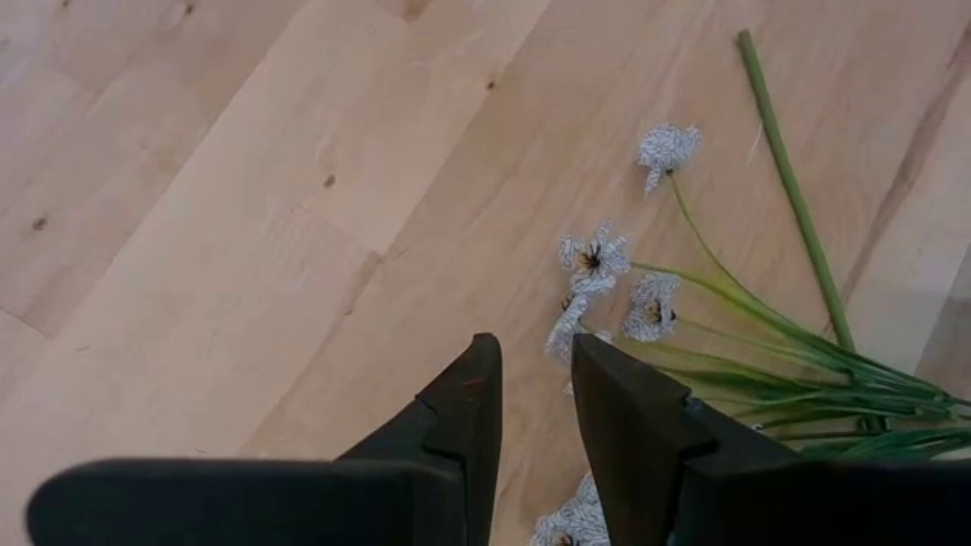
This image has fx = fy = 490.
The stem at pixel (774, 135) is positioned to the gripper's right.
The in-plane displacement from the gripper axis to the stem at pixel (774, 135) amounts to 12.6cm right and 4.0cm up.
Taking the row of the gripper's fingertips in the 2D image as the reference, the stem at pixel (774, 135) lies above it.
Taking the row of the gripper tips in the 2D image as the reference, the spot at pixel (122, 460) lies below it.
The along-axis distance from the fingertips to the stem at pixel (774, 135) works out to 14.8cm.
